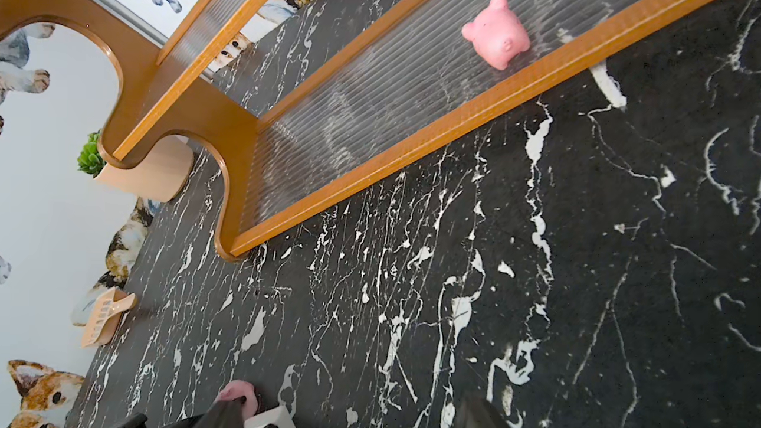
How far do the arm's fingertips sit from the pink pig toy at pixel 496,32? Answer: 234 millimetres.
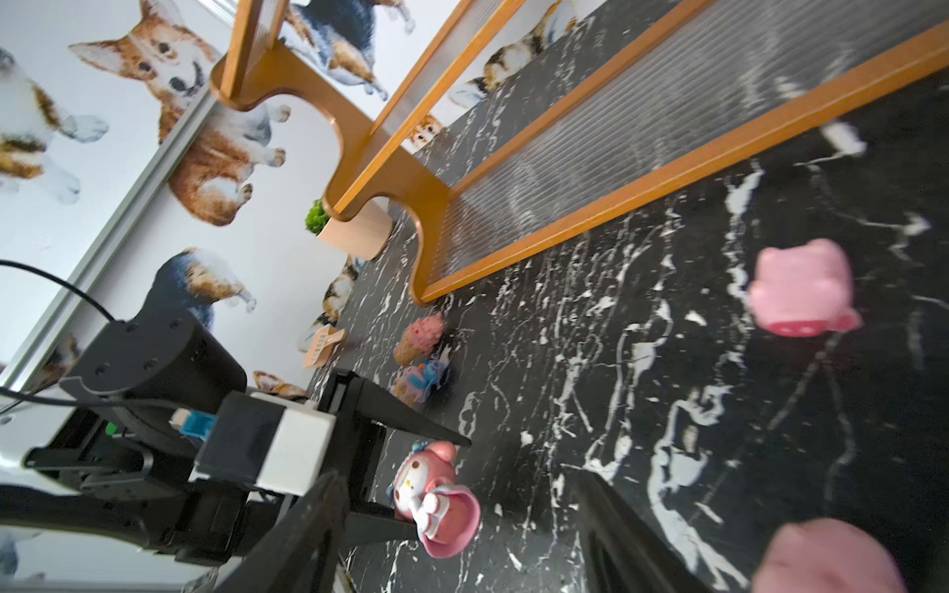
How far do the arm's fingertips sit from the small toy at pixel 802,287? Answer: 164 millimetres.
